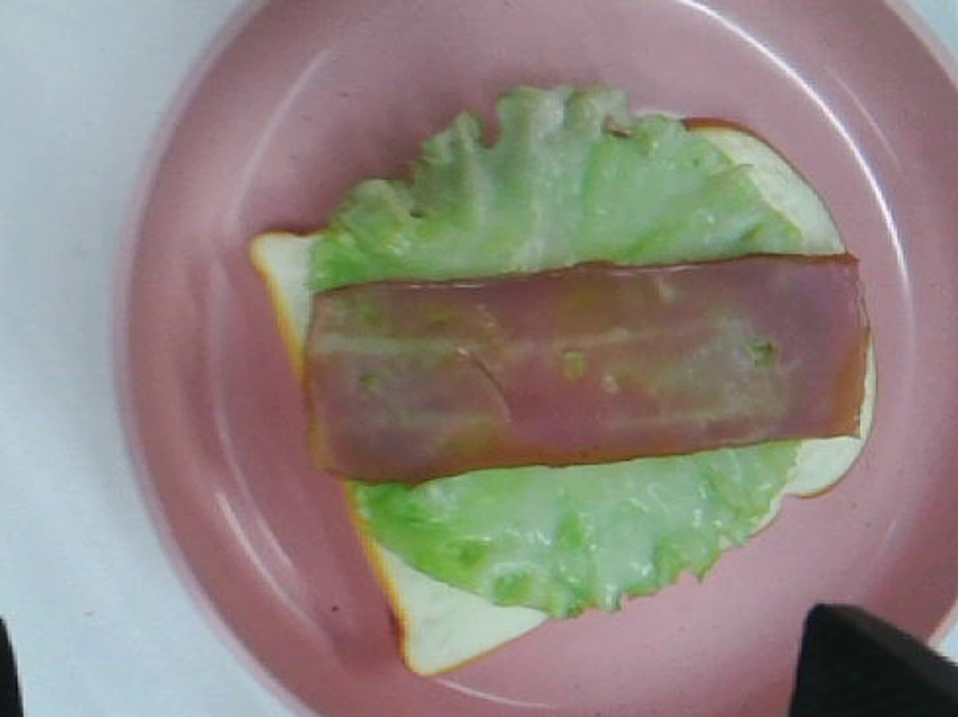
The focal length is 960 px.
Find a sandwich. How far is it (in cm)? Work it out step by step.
Pixel: (581, 460)
Edges: (318, 460), (835, 233)
Apparent span = √((835 - 318)² + (460 - 233)²) = 565 px
True span ≈ 12.9 cm
Distance from the camera = focal length · true span / apparent span = 960 · 12.9 / 565 = 21.9 cm
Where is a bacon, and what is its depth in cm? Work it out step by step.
Pixel: (587, 362)
Edges: (308, 389), (867, 341)
Apparent span = √((867 - 308)² + (389 - 341)²) = 561 px
True span ≈ 12.6 cm
Distance from the camera = focal length · true span / apparent span = 960 · 12.6 / 561 = 21.6 cm
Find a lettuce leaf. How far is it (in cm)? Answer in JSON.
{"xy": [581, 180], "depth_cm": 21.5}
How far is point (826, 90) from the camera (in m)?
0.228
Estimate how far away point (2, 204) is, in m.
0.229
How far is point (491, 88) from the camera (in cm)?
22.8
